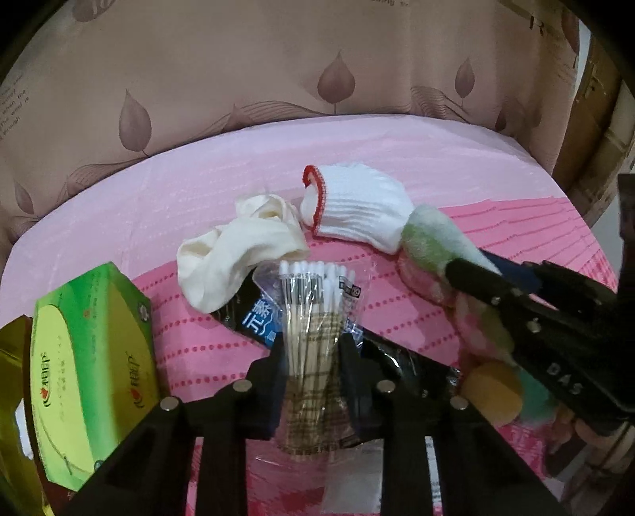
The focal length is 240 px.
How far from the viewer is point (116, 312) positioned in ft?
0.328

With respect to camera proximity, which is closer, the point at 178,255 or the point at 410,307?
the point at 178,255

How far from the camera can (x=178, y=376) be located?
12.7cm

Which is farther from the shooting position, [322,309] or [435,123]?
[435,123]

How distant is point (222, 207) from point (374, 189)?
13.4cm

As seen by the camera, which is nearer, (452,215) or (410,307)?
(410,307)

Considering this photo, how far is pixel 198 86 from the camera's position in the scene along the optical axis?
0.212 metres

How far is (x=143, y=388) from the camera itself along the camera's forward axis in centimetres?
10.3

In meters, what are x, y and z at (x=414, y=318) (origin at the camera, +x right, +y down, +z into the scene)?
(0.071, 0.032, 0.158)

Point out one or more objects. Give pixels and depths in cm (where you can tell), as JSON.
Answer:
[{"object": "crumpled cream cloth", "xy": [242, 254], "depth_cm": 11.9}, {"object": "green tissue box", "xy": [95, 357]}, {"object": "dark wrapper", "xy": [254, 322], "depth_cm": 14.2}]

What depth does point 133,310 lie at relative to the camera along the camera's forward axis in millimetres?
122

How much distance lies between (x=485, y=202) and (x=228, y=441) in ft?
1.025

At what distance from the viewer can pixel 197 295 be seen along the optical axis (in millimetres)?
127

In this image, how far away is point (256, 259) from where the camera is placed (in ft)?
0.413

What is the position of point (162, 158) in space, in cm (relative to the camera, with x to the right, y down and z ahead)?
(-20.6, -15.6, 25.8)

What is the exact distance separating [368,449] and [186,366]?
0.121 m

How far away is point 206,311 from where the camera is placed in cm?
12.8

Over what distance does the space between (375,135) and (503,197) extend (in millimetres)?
193
